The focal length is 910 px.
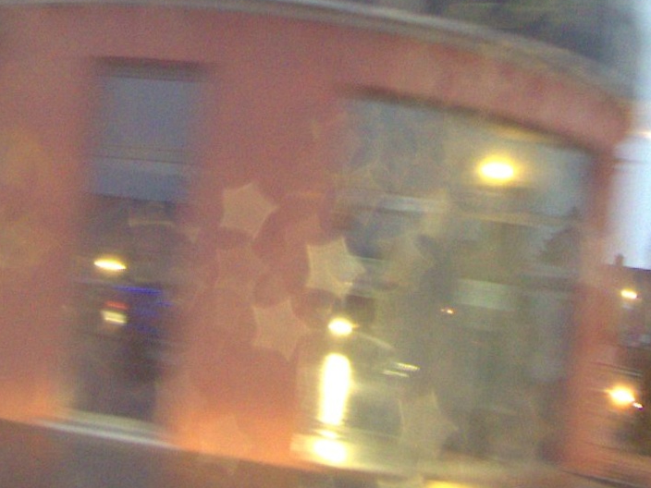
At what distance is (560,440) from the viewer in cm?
892

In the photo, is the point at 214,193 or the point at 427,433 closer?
the point at 214,193

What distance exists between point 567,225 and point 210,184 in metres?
3.50

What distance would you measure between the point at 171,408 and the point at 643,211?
491cm

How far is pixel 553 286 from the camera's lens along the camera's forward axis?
8992 mm

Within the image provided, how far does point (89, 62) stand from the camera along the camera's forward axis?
717cm

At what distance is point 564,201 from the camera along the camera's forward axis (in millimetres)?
8995

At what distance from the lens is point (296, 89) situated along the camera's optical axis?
705 cm

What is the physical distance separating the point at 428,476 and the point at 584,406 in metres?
2.11

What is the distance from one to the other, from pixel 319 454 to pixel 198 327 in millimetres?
1365

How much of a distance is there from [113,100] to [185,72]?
629mm

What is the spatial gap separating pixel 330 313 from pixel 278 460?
1152mm

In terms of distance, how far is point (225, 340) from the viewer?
692 centimetres

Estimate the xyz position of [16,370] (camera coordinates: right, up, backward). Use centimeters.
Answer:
(-250, -98, -713)

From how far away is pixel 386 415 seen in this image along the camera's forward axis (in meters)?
9.59

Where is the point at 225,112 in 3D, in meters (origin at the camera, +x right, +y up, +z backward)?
(-0.78, 0.97, -7.00)

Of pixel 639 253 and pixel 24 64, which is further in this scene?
pixel 639 253

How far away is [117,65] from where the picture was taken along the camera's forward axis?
724 cm

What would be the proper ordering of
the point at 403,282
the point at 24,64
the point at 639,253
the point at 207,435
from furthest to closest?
1. the point at 639,253
2. the point at 403,282
3. the point at 24,64
4. the point at 207,435

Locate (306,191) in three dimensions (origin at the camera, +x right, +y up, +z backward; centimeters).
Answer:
(-16, 38, -703)

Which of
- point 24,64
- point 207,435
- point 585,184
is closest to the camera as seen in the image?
point 207,435

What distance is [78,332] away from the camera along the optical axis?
7.18m
